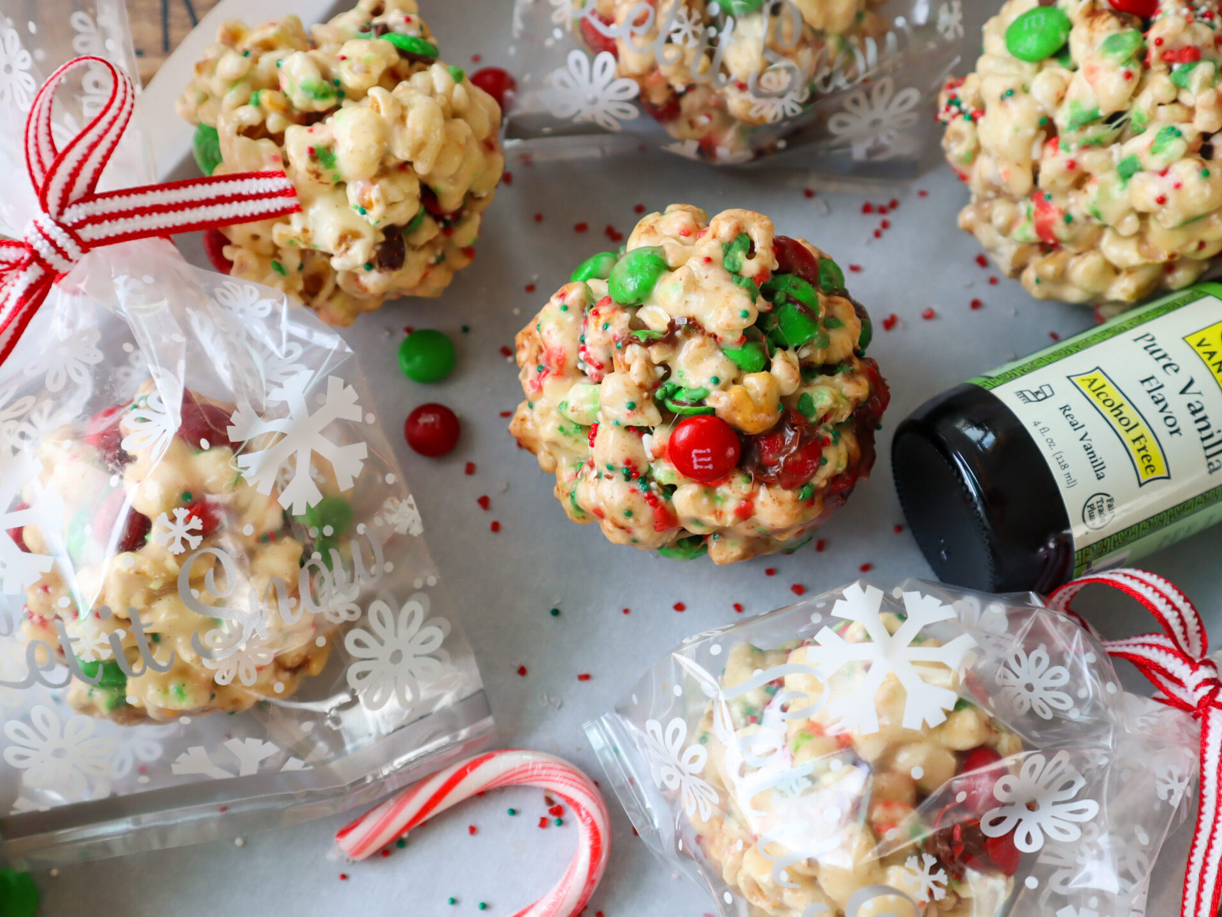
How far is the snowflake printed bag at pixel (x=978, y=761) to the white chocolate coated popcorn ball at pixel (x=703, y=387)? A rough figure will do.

roughly 9 cm

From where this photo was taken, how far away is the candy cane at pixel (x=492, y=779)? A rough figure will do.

roughly 33 cm

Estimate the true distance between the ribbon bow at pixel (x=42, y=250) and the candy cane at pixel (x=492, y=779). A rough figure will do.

roughly 15 cm

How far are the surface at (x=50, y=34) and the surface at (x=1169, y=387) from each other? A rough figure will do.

roughly 25 cm

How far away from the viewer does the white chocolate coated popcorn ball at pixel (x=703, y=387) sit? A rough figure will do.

roughly 29 cm

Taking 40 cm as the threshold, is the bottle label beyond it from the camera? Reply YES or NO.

NO

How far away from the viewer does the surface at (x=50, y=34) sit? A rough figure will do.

roughly 30 cm

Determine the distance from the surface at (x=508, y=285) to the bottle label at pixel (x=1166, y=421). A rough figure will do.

roughly 17 cm

